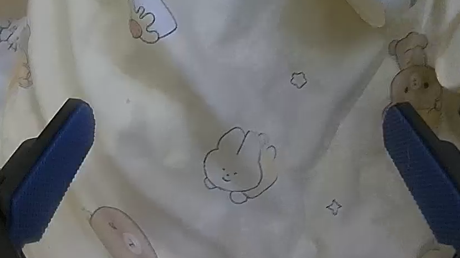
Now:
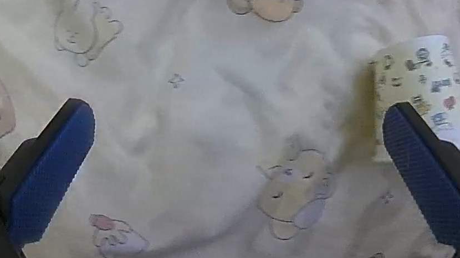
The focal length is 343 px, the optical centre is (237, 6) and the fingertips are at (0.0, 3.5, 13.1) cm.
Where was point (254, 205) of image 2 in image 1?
out of view
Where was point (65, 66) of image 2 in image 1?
[218, 204]
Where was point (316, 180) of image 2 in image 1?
out of view
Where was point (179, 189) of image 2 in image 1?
out of view
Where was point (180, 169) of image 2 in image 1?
out of view
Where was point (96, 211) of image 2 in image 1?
out of view
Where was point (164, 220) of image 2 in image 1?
out of view
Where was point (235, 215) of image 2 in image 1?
out of view
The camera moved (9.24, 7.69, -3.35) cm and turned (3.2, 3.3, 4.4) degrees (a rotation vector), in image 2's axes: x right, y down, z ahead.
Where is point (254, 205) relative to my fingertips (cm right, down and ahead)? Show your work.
In image 1: out of view, so can't triangulate
Estimated depth ~ 17.8 cm
Right of the camera ~ 1.0 cm
Down from the camera ~ 11.8 cm
From the fingertips = (right, down, depth) - fingertips = (1.0, 11.8, 17.8) - (0.0, 3.5, 13.1) = (1.0, 8.3, 4.7) cm
Between the fingers? no
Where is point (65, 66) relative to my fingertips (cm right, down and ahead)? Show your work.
In image 1: (218, 204)
Lens distortion: too large to triangulate
Estimated depth ~ 18.3 cm
Right of the camera ~ -10.2 cm
Down from the camera ~ 3.6 cm
From the fingertips = (right, down, depth) - fingertips = (-10.2, 3.6, 18.3) - (0.0, 3.5, 13.1) = (-10.2, 0.1, 5.2) cm
Between the fingers? no
